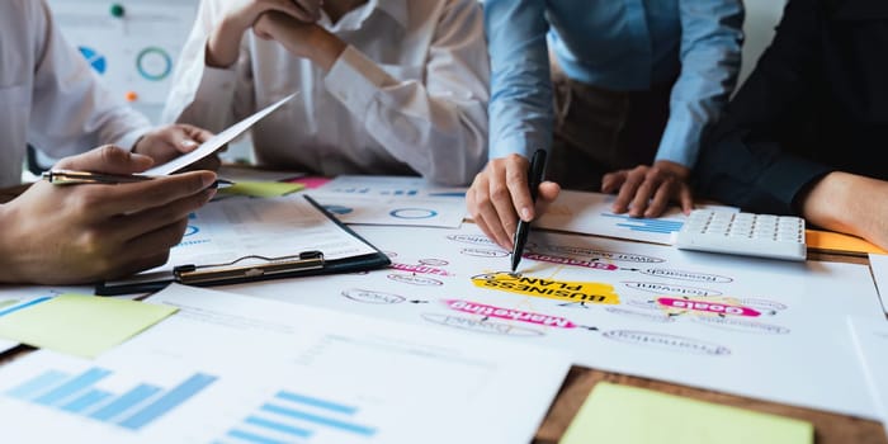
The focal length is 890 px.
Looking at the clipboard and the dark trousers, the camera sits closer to the clipboard.
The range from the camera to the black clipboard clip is 2.5 ft.
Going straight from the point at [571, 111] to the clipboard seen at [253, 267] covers 2.8 ft.
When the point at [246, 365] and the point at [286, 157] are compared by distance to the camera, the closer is the point at [246, 365].
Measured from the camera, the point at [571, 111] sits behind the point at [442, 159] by 0.9 ft.
